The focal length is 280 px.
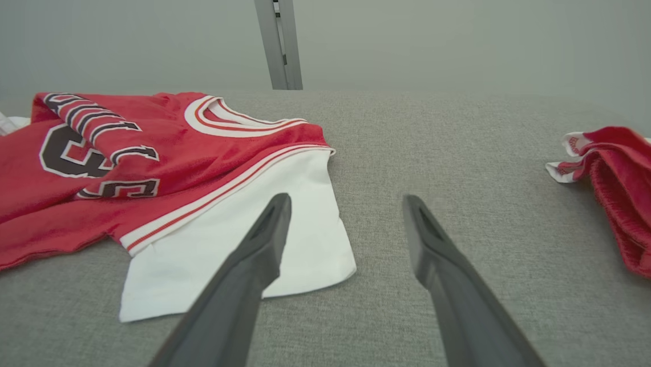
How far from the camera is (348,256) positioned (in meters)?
0.175

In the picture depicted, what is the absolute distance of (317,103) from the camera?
35.1 cm

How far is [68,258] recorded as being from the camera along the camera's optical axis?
0.632ft

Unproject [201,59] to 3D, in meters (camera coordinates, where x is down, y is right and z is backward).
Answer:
(-0.300, -0.301, -0.682)

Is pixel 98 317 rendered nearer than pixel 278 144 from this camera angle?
Yes

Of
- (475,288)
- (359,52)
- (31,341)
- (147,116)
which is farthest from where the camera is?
(359,52)

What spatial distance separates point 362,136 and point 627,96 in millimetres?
739

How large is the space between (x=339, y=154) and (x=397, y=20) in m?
0.463

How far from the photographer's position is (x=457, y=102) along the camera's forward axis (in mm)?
343

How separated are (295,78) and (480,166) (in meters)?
0.548

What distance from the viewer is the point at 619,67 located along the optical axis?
55.2cm

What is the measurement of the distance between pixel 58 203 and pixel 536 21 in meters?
0.778

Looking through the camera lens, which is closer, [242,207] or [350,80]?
[242,207]

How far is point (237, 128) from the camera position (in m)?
0.267

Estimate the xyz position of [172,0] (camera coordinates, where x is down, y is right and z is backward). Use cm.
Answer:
(-39.7, -33.2, -60.2)

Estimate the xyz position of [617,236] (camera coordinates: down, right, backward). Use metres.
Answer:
(0.034, 0.187, -0.168)

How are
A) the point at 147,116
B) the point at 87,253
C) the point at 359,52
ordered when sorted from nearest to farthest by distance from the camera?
the point at 87,253 → the point at 147,116 → the point at 359,52

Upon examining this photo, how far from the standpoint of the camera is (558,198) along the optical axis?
0.205 m

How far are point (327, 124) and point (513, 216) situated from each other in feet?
0.624

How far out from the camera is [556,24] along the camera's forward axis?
52.7 centimetres

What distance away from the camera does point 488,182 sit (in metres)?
0.220

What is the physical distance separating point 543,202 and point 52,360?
32.5 cm

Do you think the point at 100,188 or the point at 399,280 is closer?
the point at 399,280
